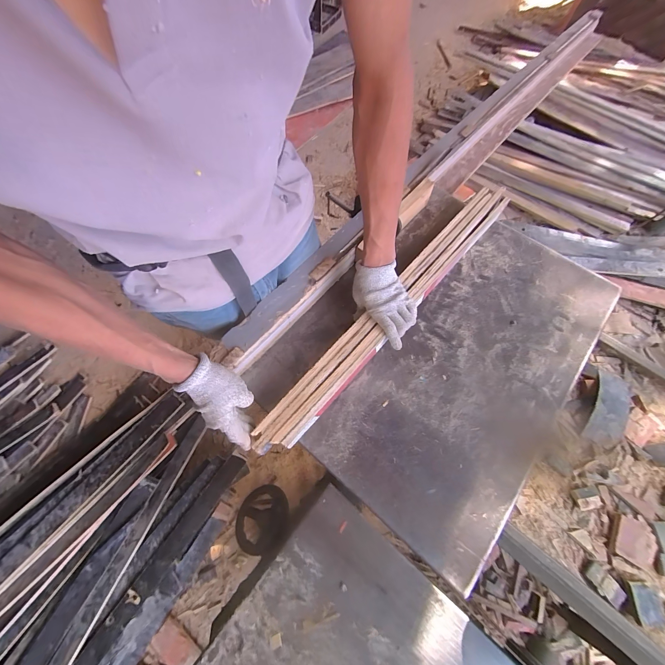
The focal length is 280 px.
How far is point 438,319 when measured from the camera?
632 millimetres

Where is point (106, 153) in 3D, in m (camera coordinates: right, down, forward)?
(-0.155, -0.123, 0.195)

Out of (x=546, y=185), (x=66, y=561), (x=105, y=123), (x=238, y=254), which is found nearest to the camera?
(x=105, y=123)

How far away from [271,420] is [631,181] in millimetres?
2421

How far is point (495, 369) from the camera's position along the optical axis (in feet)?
1.908

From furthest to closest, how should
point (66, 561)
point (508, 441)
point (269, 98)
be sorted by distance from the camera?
point (66, 561) → point (508, 441) → point (269, 98)

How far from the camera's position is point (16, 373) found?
123.9cm

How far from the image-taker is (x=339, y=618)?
413 millimetres

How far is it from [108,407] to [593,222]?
9.001 ft

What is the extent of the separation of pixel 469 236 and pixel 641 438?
54.6 centimetres

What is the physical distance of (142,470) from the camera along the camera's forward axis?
3.281ft

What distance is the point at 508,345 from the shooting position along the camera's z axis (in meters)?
0.601

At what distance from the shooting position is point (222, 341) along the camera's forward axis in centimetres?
52.3

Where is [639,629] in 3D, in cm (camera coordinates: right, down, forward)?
(47.4, 45.9, 44.0)

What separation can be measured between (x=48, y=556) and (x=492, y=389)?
1402 millimetres

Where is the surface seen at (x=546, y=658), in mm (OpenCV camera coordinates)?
(315, 481, 420)

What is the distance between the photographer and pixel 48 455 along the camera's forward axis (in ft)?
3.706

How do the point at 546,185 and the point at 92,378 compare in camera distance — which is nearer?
the point at 92,378

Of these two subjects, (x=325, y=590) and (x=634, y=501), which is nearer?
(x=325, y=590)

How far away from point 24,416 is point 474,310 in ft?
5.630

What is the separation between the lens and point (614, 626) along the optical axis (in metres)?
0.442

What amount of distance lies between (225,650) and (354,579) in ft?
0.652

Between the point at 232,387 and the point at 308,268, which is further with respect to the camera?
the point at 308,268
